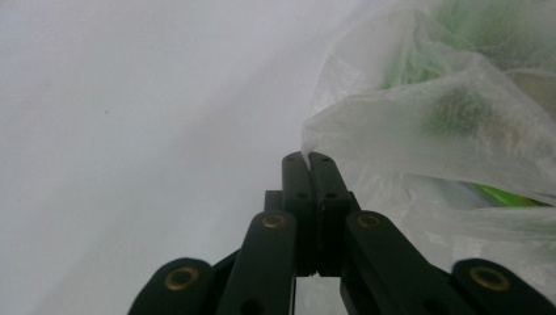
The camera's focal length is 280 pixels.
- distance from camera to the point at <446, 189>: 6.6 inches
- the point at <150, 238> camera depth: 5.9 inches
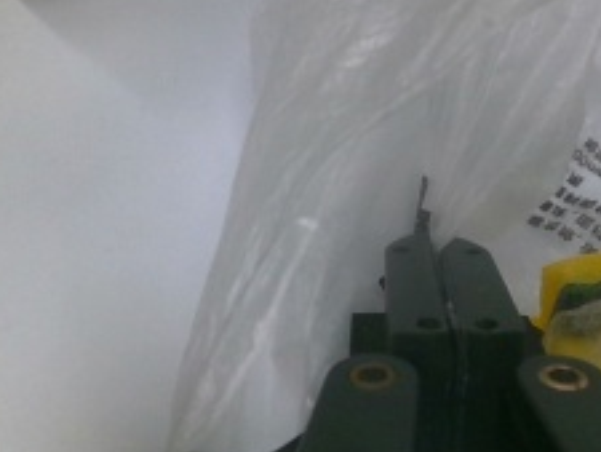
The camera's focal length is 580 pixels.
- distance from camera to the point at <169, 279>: 5.5 inches
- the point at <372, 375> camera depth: 2.8 inches
